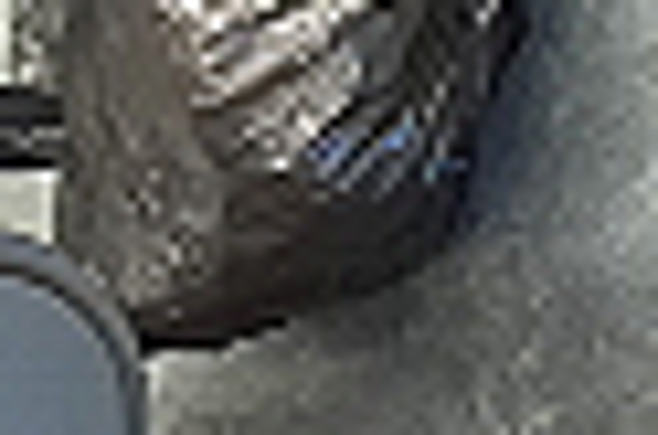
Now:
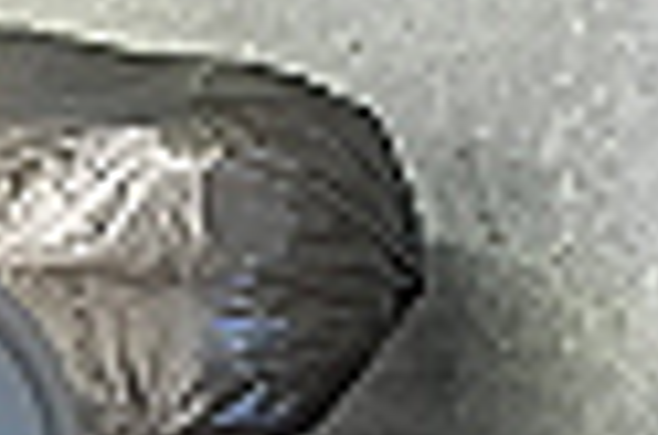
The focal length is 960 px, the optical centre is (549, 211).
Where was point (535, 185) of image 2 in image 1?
hidden
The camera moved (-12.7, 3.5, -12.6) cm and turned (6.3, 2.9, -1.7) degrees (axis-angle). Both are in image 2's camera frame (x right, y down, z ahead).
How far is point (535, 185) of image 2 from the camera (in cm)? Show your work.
Match in image 1: hidden, so can't triangulate
Depth by eye ≈ 70.5 cm
